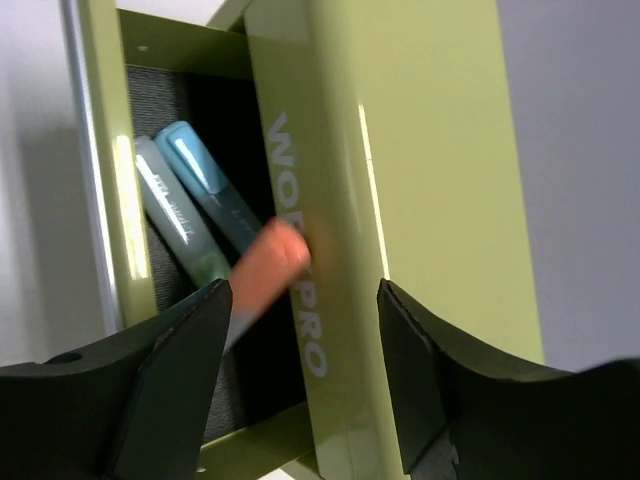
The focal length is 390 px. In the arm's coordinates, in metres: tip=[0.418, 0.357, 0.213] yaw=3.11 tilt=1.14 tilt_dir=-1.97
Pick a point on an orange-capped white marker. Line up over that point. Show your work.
Orange-capped white marker: at (276, 257)
Where the gripper would land: (245, 289)
Gap right in the image ≈ 0.008 m
Gap up in the image ≈ 0.015 m
Image right, in the arm's axes = (cos(yaw), sin(yaw)) = (cos(3.11), sin(3.11)) = (-1.000, 0.032)
Image up, in the arm's axes = (-sin(yaw), cos(yaw)) = (-0.032, -1.000)
Move = gap right · image right + gap up · image up = 0.008 · (-1.000, 0.032) + 0.015 · (-0.032, -1.000) = (-0.008, -0.015) m
Goal = tip + move = (0.418, 0.357) + (-0.008, -0.015) = (0.410, 0.342) m
Length of the move = √((-0.008)² + (-0.015)²) = 0.017 m
Lined up to begin with (within 0.02 m)? 0.017 < 0.02, so yes
